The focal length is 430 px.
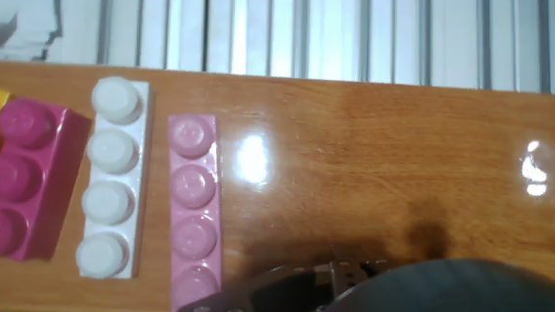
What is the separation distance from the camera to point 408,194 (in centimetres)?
30.0

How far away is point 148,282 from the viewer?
0.932ft

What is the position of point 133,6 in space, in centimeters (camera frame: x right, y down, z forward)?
(-10.2, -10.6, 30.6)

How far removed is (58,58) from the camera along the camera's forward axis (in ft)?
0.981

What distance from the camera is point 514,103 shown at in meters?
0.311

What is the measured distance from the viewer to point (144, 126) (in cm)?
27.7

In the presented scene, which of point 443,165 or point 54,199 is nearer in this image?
point 54,199

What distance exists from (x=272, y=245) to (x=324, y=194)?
0.050 metres

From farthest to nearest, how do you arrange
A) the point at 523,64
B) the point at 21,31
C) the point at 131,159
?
the point at 523,64 → the point at 21,31 → the point at 131,159

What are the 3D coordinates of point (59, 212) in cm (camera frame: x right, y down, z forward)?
(-13.9, 3.6, 27.5)

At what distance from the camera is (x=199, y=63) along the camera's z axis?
0.305 meters

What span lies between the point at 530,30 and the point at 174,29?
25.9 cm

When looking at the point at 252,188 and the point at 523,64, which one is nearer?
the point at 252,188

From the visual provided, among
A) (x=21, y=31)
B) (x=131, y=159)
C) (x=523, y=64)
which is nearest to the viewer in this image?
(x=131, y=159)

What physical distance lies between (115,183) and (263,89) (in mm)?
116

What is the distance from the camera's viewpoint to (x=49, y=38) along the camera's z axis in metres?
0.297

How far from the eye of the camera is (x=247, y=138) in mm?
298

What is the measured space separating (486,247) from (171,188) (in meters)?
0.217

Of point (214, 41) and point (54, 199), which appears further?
point (214, 41)

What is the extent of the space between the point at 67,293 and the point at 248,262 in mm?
120

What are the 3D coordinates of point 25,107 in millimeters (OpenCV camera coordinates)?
(-139, -27, 237)

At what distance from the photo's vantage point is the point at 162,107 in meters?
0.297
